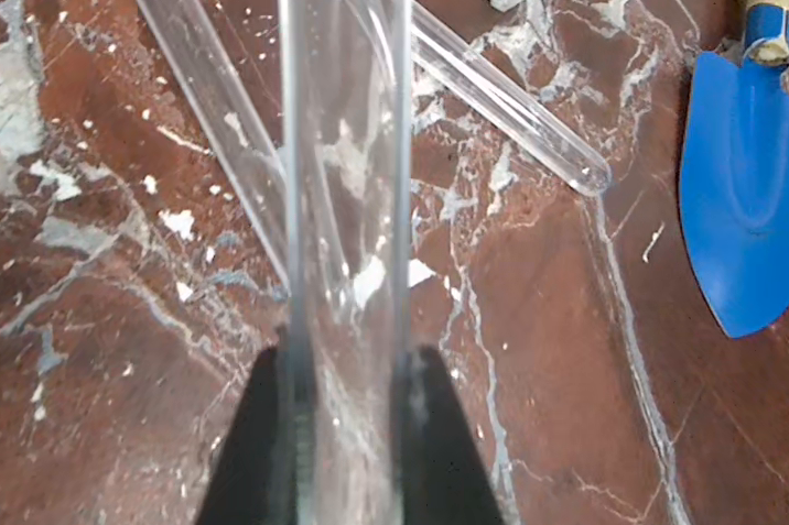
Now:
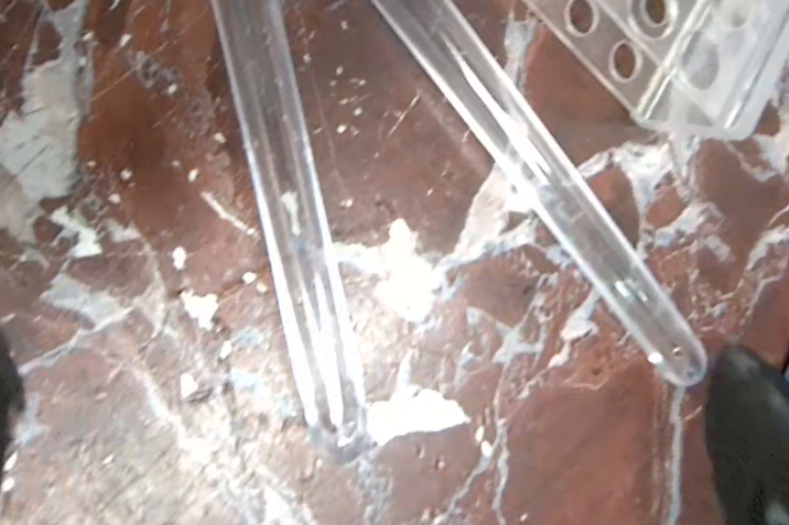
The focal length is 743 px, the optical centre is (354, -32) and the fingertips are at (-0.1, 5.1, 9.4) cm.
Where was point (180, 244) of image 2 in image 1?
[148, 173]
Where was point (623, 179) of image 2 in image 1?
[501, 55]
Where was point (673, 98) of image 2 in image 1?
out of view
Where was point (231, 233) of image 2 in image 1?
[190, 155]
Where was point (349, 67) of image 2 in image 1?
[256, 7]
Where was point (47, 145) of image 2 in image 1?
[14, 112]
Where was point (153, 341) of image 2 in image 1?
[144, 259]
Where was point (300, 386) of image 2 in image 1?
[280, 273]
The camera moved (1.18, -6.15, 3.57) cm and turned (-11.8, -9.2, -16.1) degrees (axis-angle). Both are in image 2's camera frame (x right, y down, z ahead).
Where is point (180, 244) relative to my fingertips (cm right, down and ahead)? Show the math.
Match in image 1: (148, 173)
Lens distortion: small
Without the rotation = (148, 173) rotated by (11.8, 9.2, 16.1) degrees = (250, -32)
Disparity in y = -32 − 244 = -276 px
Pixels from centre = -32 − (-32) = 0 px
Depth = (focal length × move down − pixels from centre × move ahead) ÷ disparity = (743 × (-6.15) − 0 × 3.57) ÷ (-276) = (-4569.45 − 0) ÷ (-276) = -4569.45 ÷ (-276) = 16.6 cm
Right of the camera ≈ -3.9 cm
Down from the camera ≈ 5.8 cm
Offset = (right, down, depth) − fingertips = (-3.9, 5.8, 16.6) − (-0.1, 5.1, 9.4) = (-3.8, 0.7, 7.2) cm
Would the fingertips close on that exact spot? no
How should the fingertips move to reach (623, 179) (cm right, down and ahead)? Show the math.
Match in image 1: (501, 55)
Lens distortion: small
Without the rotation = (501, 55) rotated by (11.8, 9.2, 16.1) degrees = (617, -41)
Disparity in y = -41 − 179 = -220 px
Pixels from centre = -41 − (-32) = -9 px
Depth = (focal length × move down − pixels from centre × move ahead) ÷ disparity = (743 × (-6.15) − (-9) × 3.57) ÷ (-220) = (-4569.45 − (-32.13)) ÷ (-220) = -4537.32 ÷ (-220) = 20.6 cm
Right of the camera ≈ 7.5 cm
Down from the camera ≈ 5.5 cm
Offset = (right, down, depth) − fingertips = (7.5, 5.5, 20.6) − (-0.1, 5.1, 9.4) = (7.6, 0.4, 11.2) cm
Would the fingertips close on that exact spot? no
